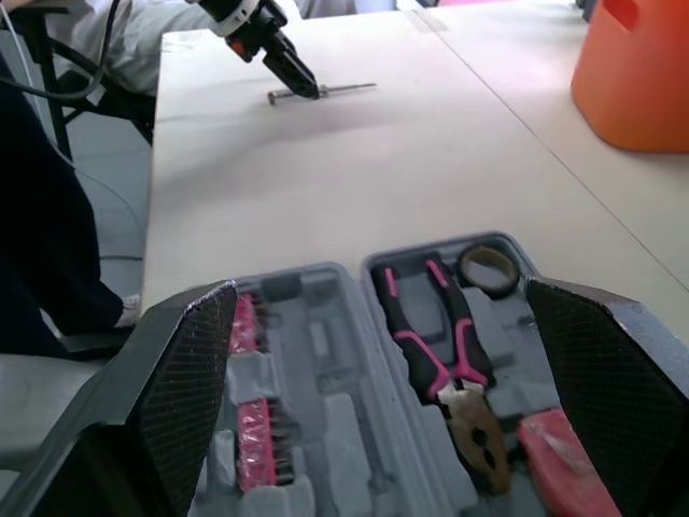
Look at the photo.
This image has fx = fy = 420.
Could you check if point (42, 23) is closer to the camera than 0.6 metres?
A. Yes
B. No
=> B
Depth order question: does point (262, 134) come after point (413, 268) going away from the camera?
A. No
B. Yes
=> B
What depth does the camera see point (457, 456) at?
A. 0.05 metres
B. 0.09 metres
C. 0.14 metres
D. 0.22 metres
=> D
Point (408, 222) and point (565, 162): which one is nearer to the camera?
A. point (408, 222)
B. point (565, 162)
=> A
